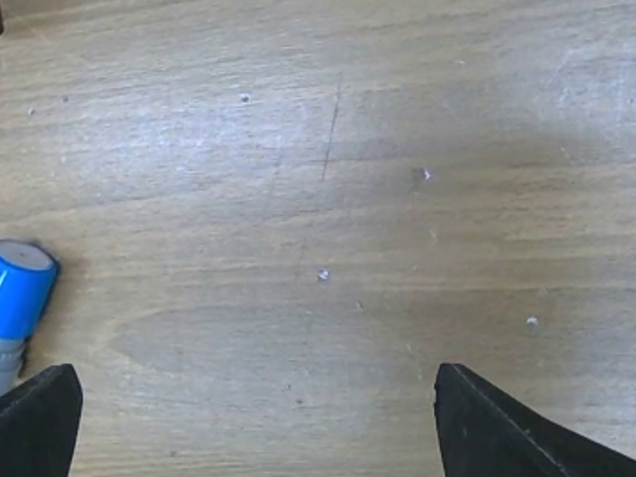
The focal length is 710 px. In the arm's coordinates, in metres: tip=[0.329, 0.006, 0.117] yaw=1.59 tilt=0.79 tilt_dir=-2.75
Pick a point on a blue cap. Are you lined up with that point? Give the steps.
Blue cap: pixel (15, 276)
Spot straight below the gripper: (369, 300)
Gap right in the picture ≈ -0.129 m
Gap up in the picture ≈ 0.007 m
Picture right, in the arm's axes = (cos(yaw), sin(yaw)) = (cos(1.59), sin(1.59)) = (-0.019, 1.000)
Picture up, in the arm's axes = (-sin(yaw), cos(yaw)) = (-1.000, -0.019)
Move = gap right × picture right + gap up × picture up = -0.129 × (-0.019, 1.000) + 0.007 × (-1.000, -0.019) = (-0.005, -0.129) m
Target = tip + move = (0.329, 0.006) + (-0.005, -0.129) = (0.324, -0.123) m
Distance to move = √((-0.005)² + (-0.129)²) = 0.129 m
Lined up (within 0.02 m)? 0.129 ≥ 0.02, so no
